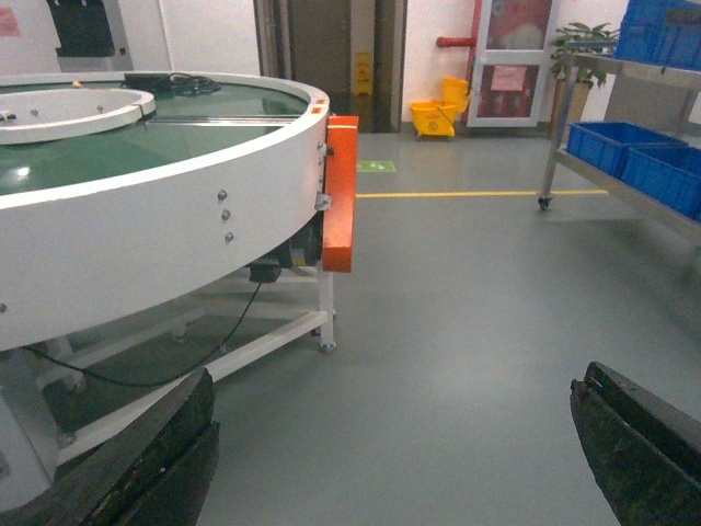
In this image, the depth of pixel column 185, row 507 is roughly 3.5 in.
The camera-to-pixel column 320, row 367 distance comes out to 61.2 in.
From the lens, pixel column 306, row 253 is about 49.2 in away.
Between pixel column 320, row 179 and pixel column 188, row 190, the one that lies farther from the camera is pixel column 320, row 179.
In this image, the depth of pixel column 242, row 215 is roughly 35.7 in.
